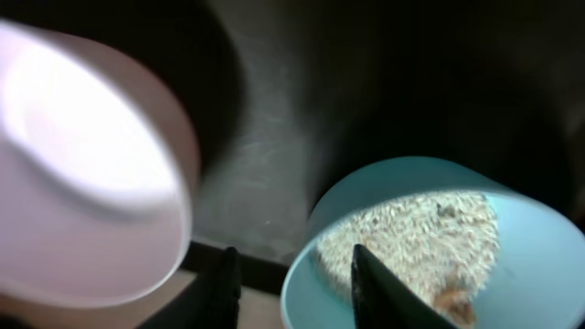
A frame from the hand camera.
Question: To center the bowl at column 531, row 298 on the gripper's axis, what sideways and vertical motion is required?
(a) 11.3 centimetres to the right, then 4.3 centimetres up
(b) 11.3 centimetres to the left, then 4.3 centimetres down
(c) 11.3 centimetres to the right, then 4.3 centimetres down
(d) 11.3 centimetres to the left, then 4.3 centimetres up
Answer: (c) 11.3 centimetres to the right, then 4.3 centimetres down

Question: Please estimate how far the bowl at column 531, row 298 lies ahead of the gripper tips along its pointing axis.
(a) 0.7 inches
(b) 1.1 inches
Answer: (b) 1.1 inches

